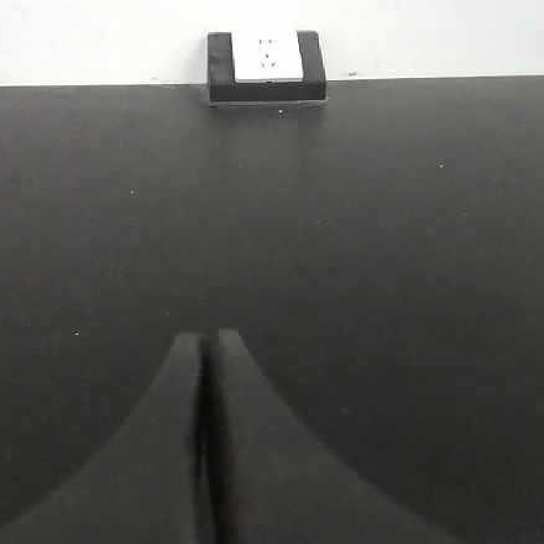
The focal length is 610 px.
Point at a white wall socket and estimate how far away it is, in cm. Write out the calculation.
Pixel: (266, 56)
Opposite edges: (233, 57), (301, 55)
Size in the image = sqrt((301 - 233)^2 + (57 - 55)^2) = 68 px
True size ≈ 8.8 cm
Depth = focal length * true size / size in the image = 610 * 8.8 / 68 = 78.9 cm
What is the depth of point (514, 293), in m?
0.402
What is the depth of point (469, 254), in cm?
44.6
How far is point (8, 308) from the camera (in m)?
0.392
